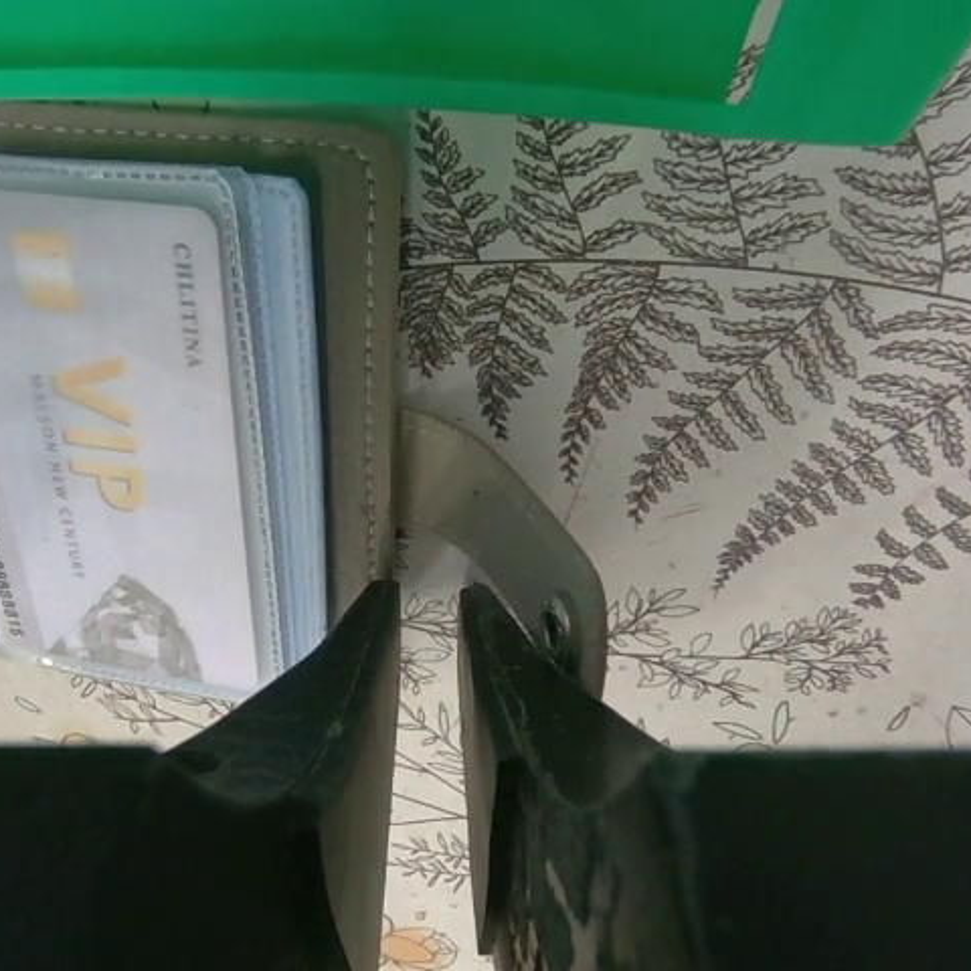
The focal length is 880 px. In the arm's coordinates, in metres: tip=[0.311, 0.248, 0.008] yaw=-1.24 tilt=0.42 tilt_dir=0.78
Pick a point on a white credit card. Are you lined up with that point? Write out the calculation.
White credit card: at (51, 292)
Where the gripper would land: (432, 591)
Gap right in the picture ≈ -0.052 m
Gap up in the picture ≈ 0.054 m
Picture right, in the arm's axes = (cos(yaw), sin(yaw)) = (cos(-1.24), sin(-1.24)) = (0.325, -0.946)
Picture up, in the arm's axes = (-sin(yaw), cos(yaw)) = (0.946, 0.325)
Move = gap right × picture right + gap up × picture up = -0.052 × (0.325, -0.946) + 0.054 × (0.946, 0.325) = (0.034, 0.067) m
New position = tip + move = (0.311, 0.248) + (0.034, 0.067) = (0.345, 0.315) m
Distance to move = √(0.034² + 0.067²) = 0.075 m
Lined up (within 0.02 m)? 0.075 ≥ 0.02, so no
